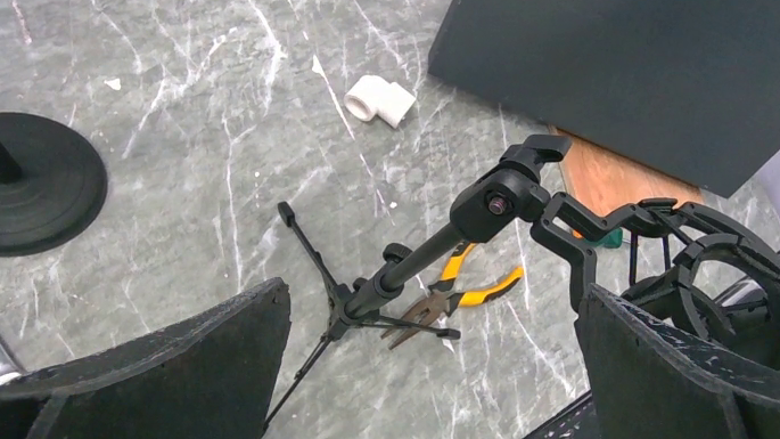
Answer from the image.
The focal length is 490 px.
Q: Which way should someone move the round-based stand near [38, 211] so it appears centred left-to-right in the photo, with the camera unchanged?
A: right
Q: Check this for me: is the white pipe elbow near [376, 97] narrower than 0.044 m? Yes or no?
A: No
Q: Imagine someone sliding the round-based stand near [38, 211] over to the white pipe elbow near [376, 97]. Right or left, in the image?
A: right
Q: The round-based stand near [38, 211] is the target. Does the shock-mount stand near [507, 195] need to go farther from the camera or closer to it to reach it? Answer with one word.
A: farther
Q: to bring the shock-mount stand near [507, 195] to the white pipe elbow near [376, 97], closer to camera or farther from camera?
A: farther
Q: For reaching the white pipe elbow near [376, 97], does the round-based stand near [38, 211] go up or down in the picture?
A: up
